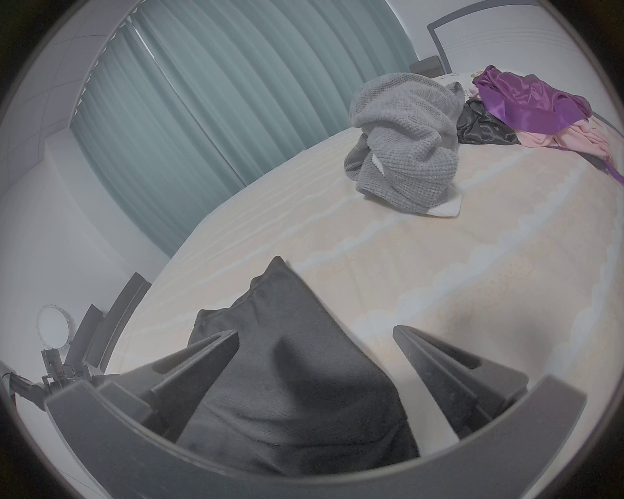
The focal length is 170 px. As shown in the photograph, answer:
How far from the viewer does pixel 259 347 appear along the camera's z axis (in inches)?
4.33

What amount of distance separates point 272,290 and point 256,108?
1.373 metres

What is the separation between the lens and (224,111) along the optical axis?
0.942m

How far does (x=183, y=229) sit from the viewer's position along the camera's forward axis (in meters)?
1.613

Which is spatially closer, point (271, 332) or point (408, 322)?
point (408, 322)

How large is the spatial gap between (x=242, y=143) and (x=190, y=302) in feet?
4.250

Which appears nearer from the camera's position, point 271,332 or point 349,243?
point 271,332

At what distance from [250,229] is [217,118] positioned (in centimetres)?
128.9

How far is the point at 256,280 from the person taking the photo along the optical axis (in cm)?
16.7

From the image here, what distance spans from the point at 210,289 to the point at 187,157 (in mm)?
1536

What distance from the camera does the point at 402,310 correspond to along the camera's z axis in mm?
89

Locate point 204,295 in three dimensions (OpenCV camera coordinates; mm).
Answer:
(-166, 72, 231)

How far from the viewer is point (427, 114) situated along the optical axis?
4.96 inches

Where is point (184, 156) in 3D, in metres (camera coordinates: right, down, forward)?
(-1.094, -0.801, 1.118)

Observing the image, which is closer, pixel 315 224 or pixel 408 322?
pixel 408 322

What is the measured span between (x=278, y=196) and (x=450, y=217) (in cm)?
36.2

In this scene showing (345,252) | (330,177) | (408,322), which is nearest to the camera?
(408,322)

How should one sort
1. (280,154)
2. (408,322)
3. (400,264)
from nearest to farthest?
1. (408,322)
2. (400,264)
3. (280,154)

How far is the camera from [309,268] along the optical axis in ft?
0.514

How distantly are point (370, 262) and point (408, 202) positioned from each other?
61mm

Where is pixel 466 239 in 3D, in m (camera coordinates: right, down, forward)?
(0.111, -0.007, 0.093)

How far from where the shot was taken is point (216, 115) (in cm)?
95.1

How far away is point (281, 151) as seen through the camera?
1.167 m
